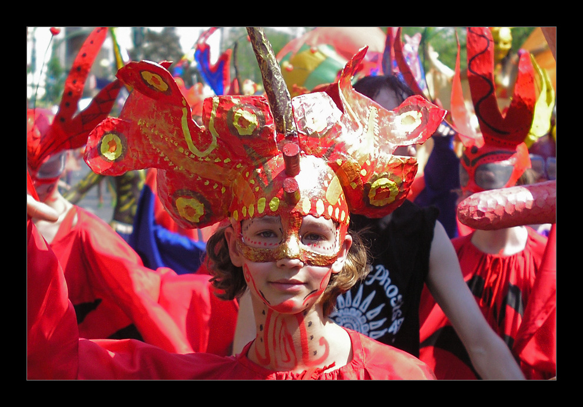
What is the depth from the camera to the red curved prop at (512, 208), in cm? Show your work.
Edge pixels: (456, 212), (556, 202)
Actual span across the line of sight ≈ 33.7 cm
Apparent span = √((556 - 456)² + (212 - 202)²) = 100 px
Focal length ≈ 630 px
Depth = focal length · actual span / apparent span = 630 · 33.7 / 100 = 212.3 cm
